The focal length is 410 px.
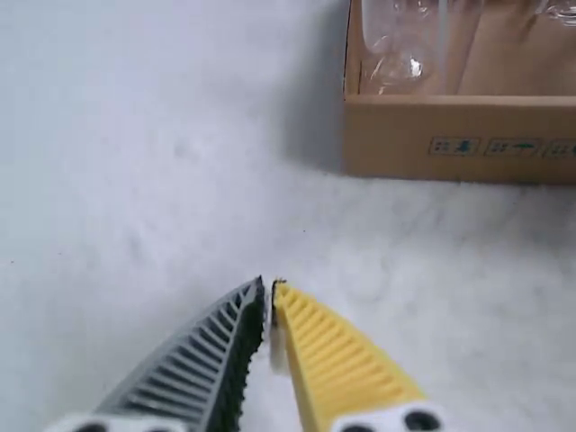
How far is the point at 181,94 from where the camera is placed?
23.6 cm

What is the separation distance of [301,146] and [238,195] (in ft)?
0.13

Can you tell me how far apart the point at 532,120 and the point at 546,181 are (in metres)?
0.04

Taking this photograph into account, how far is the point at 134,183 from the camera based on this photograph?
214mm

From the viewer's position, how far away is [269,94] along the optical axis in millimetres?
223

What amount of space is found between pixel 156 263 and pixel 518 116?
16.0 cm

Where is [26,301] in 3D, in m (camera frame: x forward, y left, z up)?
(0.195, 0.126, -0.040)

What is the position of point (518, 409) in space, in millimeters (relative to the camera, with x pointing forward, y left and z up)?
(141, -80, -66)

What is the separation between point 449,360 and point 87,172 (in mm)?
200

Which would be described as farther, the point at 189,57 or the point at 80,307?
the point at 189,57

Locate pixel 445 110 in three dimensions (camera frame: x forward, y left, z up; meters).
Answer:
(0.140, -0.053, 0.037)

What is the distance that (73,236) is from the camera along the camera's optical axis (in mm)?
206

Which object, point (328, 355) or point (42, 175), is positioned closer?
point (328, 355)

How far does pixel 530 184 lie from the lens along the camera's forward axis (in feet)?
0.57

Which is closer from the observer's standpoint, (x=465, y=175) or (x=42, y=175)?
(x=465, y=175)

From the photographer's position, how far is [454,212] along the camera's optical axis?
0.17 m

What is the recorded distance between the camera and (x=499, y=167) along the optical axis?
0.543ft

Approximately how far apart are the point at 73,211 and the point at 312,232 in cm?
12.8

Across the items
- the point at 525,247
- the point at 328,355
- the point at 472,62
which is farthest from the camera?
the point at 472,62

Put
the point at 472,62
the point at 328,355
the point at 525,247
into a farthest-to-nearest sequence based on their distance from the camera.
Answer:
the point at 472,62, the point at 525,247, the point at 328,355

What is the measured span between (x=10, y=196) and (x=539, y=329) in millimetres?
264

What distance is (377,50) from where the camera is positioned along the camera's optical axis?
0.22 m

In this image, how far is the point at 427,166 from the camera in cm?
17.2
